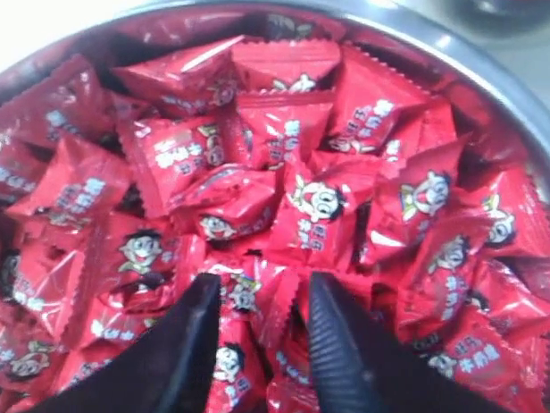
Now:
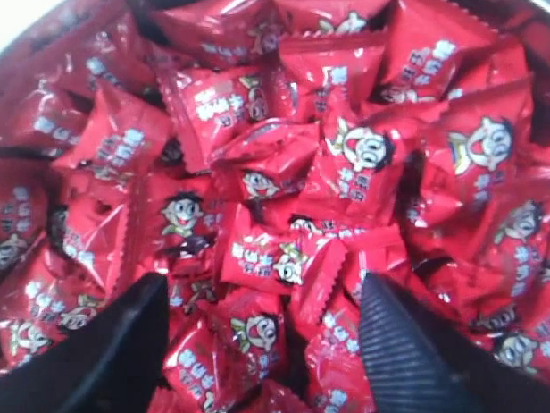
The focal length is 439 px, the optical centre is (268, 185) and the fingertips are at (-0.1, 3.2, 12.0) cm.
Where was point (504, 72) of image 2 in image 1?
[434, 127]
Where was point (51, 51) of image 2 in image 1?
[11, 106]
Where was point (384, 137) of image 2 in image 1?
[336, 190]
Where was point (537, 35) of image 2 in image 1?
[459, 94]
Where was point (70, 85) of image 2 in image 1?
[28, 136]
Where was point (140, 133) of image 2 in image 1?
[101, 182]
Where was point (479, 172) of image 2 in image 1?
[422, 217]
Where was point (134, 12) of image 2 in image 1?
[96, 68]
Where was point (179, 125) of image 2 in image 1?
[139, 172]
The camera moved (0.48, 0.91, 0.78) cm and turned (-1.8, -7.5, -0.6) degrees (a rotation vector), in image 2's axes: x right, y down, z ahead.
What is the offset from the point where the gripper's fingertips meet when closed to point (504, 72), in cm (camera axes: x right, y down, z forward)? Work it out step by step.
In image 1: (434, 127)
Lens distortion: small
With the camera's turn undone = (434, 127) rotated by (1.8, 7.5, 0.6) degrees = (505, 111)
Shift in y = 111 - 72 = 39 px
Pixels from centre = 111 - 185 = -74 px
Depth = (focal length * move down - pixels from centre * move ahead) / shift = (439 * 0.91 - (-74) * 0.78) / 39 = (399.49 - (-57.72)) / 39 = 457.21 / 39 = 11.7 cm
Right of the camera = (x - centre x) * depth / focal length = (504 - 268) * 11.7 / 439 = 6.3 cm
Down from the camera = (y - centre y) * depth / focal length = (72 - 185) * 11.7 / 439 = -3.0 cm
From the fingertips = (right, down, depth) - fingertips = (6.3, -3.0, 11.7) - (-0.1, 3.2, 12.0) = (6.4, -6.2, -0.3) cm
Between the fingers? no
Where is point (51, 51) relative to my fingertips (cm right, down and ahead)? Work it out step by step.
In image 1: (11, 106)
Lens distortion: small
With the camera's turn undone = (11, 106) rotated by (1.8, 7.5, 0.6) degrees = (83, 95)
Shift in y = 95 - 51 = 44 px
Pixels from centre = 95 - 185 = -90 px
Depth = (focal length * move down - pixels from centre * move ahead) / shift = (439 * 0.91 - (-90) * 0.78) / 44 = (399.49 - (-70.2)) / 44 = 469.69 / 44 = 10.7 cm
Right of the camera = (x - centre x) * depth / focal length = (51 - 268) * 10.7 / 439 = -5.3 cm
Down from the camera = (y - centre y) * depth / focal length = (51 - 185) * 10.7 / 439 = -3.3 cm
From the fingertips = (right, down, depth) - fingertips = (-5.3, -3.3, 10.7) - (-0.1, 3.2, 12.0) = (-5.2, -6.5, -1.3) cm
Between the fingers? no
